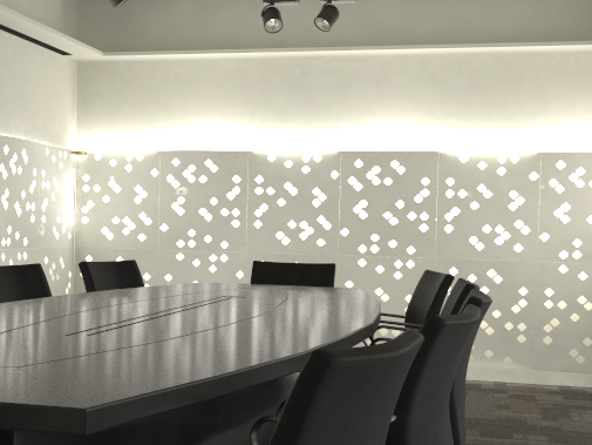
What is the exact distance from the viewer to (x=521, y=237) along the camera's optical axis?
6.41m

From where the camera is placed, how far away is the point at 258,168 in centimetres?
671

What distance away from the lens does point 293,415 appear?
4.93 feet

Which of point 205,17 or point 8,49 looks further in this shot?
point 205,17

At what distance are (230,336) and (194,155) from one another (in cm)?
429

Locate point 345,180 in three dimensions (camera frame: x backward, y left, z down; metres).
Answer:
(-6.60, -0.30, -0.26)

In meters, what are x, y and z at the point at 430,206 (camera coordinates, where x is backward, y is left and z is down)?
(-6.51, -0.82, -0.10)

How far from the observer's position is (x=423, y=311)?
443 centimetres

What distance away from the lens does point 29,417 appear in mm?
1512

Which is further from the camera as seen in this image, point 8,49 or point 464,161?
point 464,161

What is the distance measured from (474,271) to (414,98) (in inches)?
45.5

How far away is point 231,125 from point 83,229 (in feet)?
3.98

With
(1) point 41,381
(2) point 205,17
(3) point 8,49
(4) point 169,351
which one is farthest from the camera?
(2) point 205,17

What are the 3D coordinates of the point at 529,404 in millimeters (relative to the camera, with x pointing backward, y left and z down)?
(-5748, -1254, 986)

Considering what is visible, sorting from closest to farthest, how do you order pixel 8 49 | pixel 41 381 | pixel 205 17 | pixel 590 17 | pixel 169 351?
pixel 41 381, pixel 169 351, pixel 8 49, pixel 590 17, pixel 205 17

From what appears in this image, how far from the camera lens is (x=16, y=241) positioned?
6.08 m

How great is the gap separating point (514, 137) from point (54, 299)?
3.80 metres

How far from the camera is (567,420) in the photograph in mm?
5287

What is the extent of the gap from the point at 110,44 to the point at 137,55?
0.37 metres

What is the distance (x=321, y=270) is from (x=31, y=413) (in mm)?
3652

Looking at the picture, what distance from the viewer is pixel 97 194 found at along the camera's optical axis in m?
6.89

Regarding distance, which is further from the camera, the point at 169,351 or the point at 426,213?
the point at 426,213

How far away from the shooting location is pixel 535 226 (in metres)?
6.40
